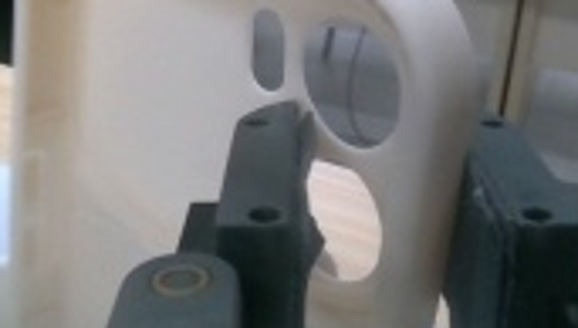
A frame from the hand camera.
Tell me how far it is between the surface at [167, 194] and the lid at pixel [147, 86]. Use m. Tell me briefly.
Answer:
I'd say 0.018 m.
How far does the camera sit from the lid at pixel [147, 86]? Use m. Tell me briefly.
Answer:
The lid at pixel [147, 86] sits about 0.120 m away.
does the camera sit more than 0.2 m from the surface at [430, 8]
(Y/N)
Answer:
N
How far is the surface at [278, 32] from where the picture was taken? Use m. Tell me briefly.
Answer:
Roughly 0.095 m from the viewpoint.
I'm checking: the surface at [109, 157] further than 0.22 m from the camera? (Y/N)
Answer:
N
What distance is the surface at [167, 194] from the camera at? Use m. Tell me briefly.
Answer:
About 0.123 m.
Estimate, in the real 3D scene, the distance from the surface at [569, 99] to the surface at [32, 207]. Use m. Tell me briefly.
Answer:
My estimate is 1.428 m.
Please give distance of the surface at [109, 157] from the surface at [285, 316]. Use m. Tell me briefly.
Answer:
Somewhere around 0.067 m.
